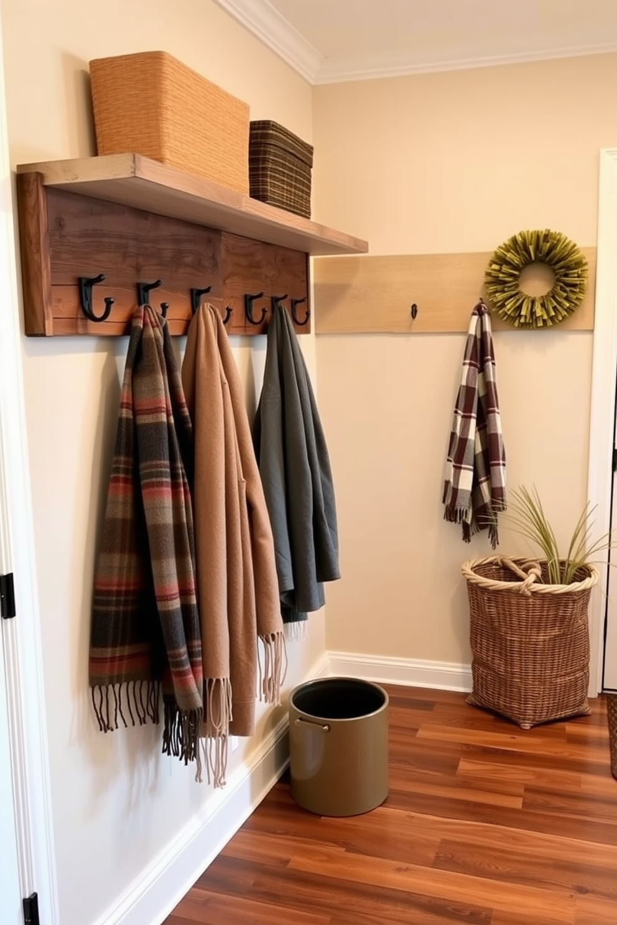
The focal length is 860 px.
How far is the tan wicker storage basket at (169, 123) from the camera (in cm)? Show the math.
Endpoints: (90, 89), (249, 132)
True size ≈ 31.9 cm
Size in the image = √((249 − 90)² + (132 − 89)²) = 165 px
Distance = focal length × true size / size in the image = 860 × 31.9 / 165 = 166.3 cm
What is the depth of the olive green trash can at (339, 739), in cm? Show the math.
Endpoints: (338, 677), (338, 818)
True size ≈ 40.4 cm
Size in the image = 818 − 677 = 141 px
Distance = focal length × true size / size in the image = 860 × 40.4 / 141 = 246.4 cm
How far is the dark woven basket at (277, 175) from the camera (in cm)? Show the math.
Endpoints: (252, 121), (309, 218)
True size ≈ 30.0 cm
Size in the image = √((309 − 252)² + (218 − 121)²) = 113 px
Distance = focal length × true size / size in the image = 860 × 30.0 / 113 = 228.3 cm
